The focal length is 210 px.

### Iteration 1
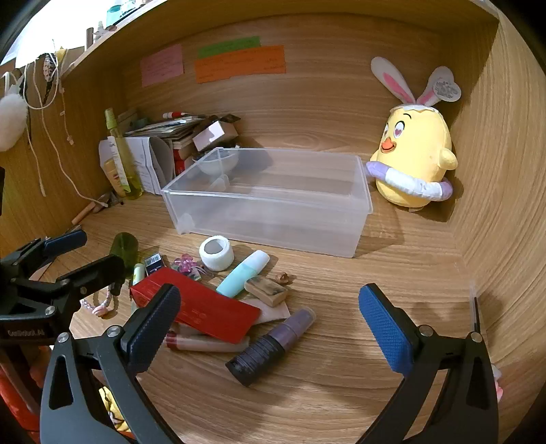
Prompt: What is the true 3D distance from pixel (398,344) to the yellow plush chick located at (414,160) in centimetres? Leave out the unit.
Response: 27.0


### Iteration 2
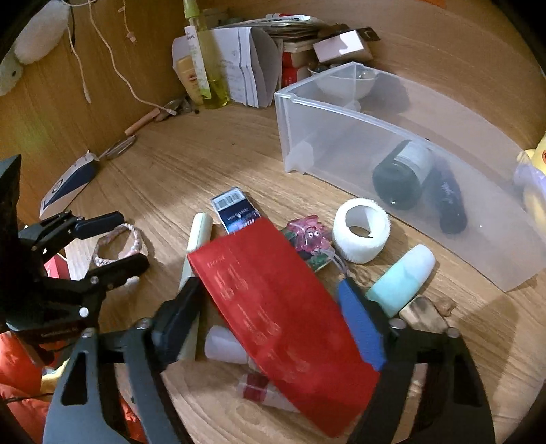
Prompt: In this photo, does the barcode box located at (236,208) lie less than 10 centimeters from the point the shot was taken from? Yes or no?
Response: No.

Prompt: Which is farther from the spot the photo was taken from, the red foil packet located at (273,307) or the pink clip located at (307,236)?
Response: pink clip


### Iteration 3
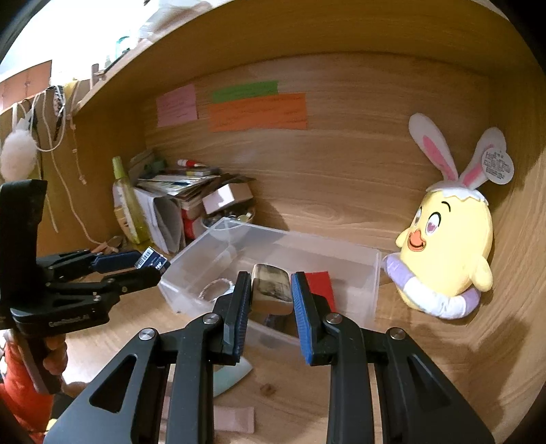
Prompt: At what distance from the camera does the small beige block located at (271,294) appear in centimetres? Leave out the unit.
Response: 11.8

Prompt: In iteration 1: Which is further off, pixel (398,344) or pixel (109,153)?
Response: pixel (109,153)

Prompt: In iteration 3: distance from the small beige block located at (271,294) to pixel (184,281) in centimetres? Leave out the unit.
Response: 21.2

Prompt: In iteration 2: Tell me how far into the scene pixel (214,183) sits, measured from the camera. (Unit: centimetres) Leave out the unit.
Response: 19.8

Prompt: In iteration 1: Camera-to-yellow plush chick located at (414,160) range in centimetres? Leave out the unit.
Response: 23.5

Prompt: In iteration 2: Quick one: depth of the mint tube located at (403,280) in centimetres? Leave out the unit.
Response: 10.9

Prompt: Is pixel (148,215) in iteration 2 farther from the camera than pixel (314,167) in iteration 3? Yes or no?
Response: No.

